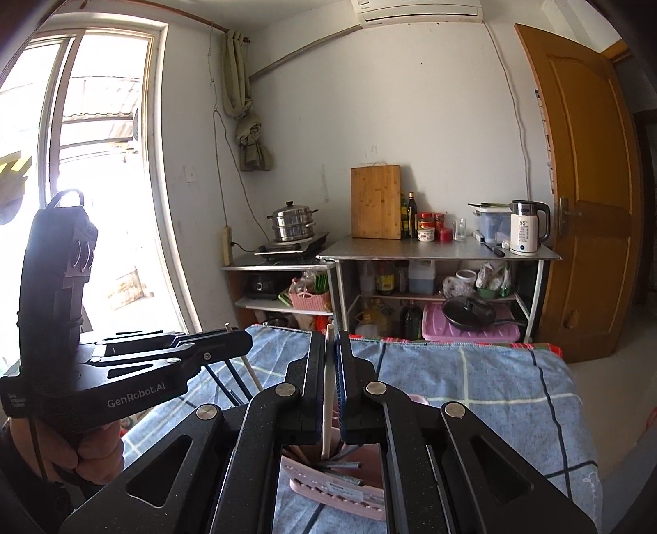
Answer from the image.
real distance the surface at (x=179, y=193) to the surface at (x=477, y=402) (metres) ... 1.48
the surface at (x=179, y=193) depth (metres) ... 1.15
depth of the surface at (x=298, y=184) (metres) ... 1.62
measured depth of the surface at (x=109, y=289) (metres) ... 2.67
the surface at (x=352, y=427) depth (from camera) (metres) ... 0.07
